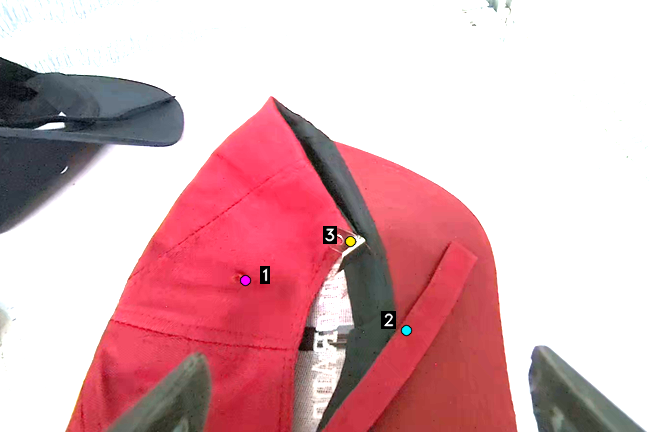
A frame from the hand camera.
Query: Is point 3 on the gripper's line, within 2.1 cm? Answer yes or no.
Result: No
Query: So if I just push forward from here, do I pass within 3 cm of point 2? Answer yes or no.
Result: No
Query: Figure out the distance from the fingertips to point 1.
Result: The fingertips are 12.5 cm from point 1.
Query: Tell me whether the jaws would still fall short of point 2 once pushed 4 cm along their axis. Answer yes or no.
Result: Yes
